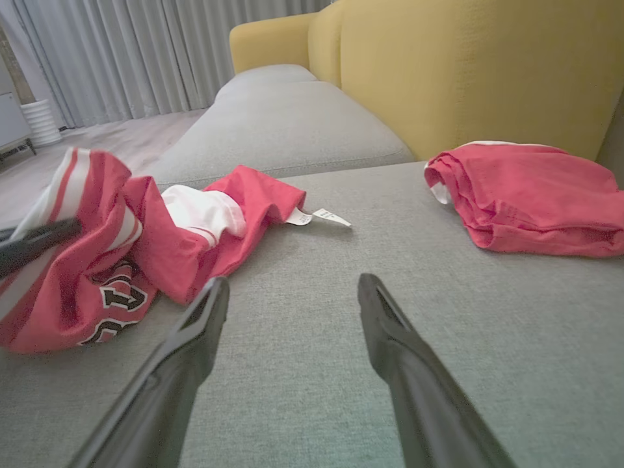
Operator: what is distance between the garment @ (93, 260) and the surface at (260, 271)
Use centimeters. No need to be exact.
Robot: Close to 11cm.
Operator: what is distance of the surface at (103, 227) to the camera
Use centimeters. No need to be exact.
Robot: Somewhere near 18cm.
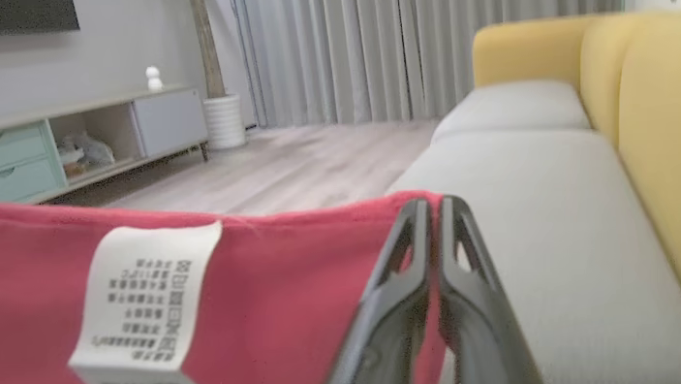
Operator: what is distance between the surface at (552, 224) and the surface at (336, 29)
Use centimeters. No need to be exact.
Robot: Close to 324cm.
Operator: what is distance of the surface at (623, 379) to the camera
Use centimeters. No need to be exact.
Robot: Somewhere near 44cm.
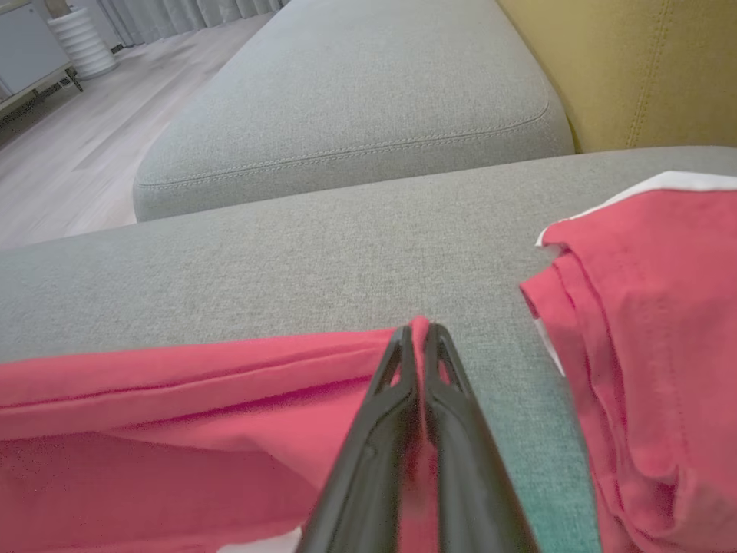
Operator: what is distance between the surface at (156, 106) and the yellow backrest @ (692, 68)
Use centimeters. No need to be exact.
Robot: Close to 214cm.
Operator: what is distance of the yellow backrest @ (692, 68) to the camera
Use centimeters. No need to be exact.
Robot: Somewhere near 29cm.
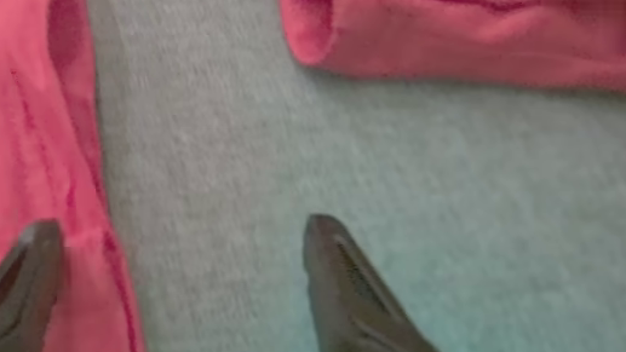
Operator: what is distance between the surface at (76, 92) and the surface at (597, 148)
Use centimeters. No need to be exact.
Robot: Close to 11cm.
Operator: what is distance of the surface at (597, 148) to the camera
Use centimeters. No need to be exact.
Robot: Somewhere near 15cm.
